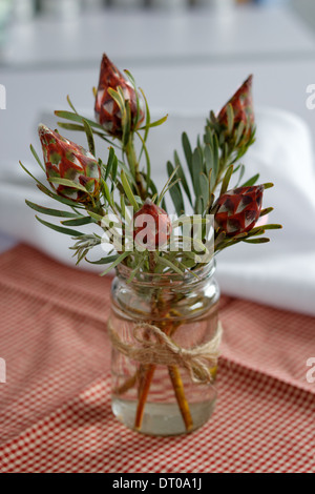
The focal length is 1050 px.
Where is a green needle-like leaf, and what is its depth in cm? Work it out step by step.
Position in the image: (60, 228)
Opposite edges: (35, 217), (81, 235)
Span in pixels = √((81 − 35)² + (235 − 217)²) = 49 px
Physical span ≈ 3.5 cm
Distance from the camera = focal length × physical span / span in pixels = 1050 × 3.5 / 49 = 75.0 cm
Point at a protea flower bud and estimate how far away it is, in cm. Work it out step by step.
Position in the image: (109, 104)
Opposite edges: (104, 54), (121, 136)
Span in pixels = √((121 − 104)² + (136 − 54)²) = 84 px
Physical span ≈ 5.9 cm
Distance from the camera = focal length × physical span / span in pixels = 1050 × 5.9 / 84 = 73.8 cm
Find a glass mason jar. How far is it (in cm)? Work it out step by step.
Position in the image: (173, 340)
Opposite edges: (159, 434), (167, 274)
Span in pixels = √((167 − 159)² + (434 − 274)²) = 160 px
Physical span ≈ 12.2 cm
Distance from the camera = focal length × physical span / span in pixels = 1050 × 12.2 / 160 = 80.1 cm
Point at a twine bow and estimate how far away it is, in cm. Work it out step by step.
Position in the image: (170, 351)
Opposite edges: (109, 336), (216, 362)
Span in pixels = √((216 − 109)² + (362 − 336)²) = 110 px
Physical span ≈ 8.2 cm
Distance from the camera = focal length × physical span / span in pixels = 1050 × 8.2 / 110 = 78.3 cm
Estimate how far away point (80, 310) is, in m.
0.999
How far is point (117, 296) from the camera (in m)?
0.805
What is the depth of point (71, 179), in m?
0.674
